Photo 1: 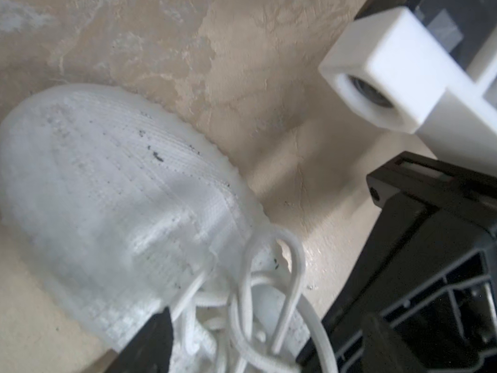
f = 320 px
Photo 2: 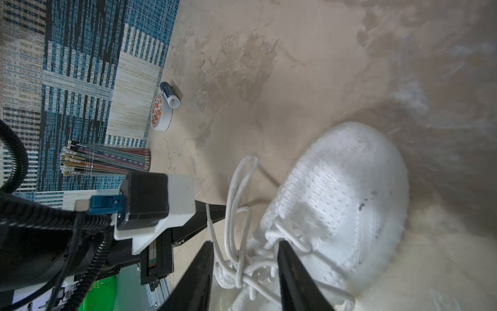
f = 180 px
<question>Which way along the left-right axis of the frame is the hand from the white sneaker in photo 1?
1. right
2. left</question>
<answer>1</answer>
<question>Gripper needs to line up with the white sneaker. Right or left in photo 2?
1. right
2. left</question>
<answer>1</answer>
